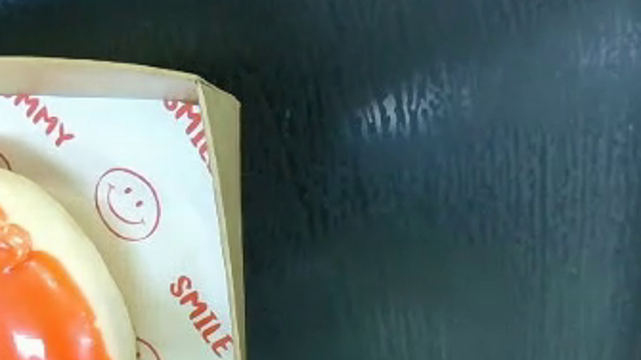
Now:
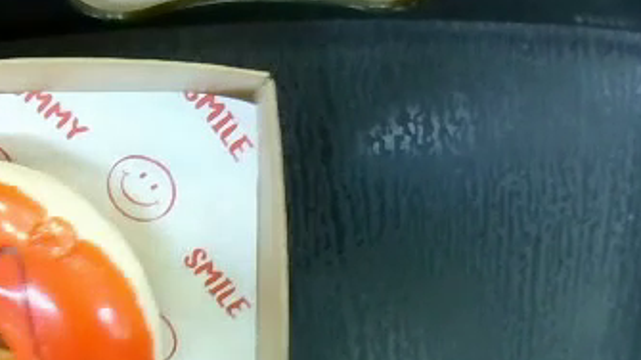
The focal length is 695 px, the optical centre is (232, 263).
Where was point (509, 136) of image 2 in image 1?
[509, 52]
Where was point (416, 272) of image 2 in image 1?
[429, 187]
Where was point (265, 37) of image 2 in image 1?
out of view
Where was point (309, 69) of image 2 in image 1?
out of view
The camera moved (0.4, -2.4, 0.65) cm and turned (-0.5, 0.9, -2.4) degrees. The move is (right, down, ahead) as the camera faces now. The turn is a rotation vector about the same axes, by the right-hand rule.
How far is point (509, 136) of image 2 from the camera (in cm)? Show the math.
Match in image 1: (509, 52)
Lens distortion: too large to triangulate
Depth by eye ≈ 17.2 cm
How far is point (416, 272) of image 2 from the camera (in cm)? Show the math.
Match in image 1: (429, 187)
Lens distortion: too large to triangulate
Depth by eye ≈ 18.9 cm
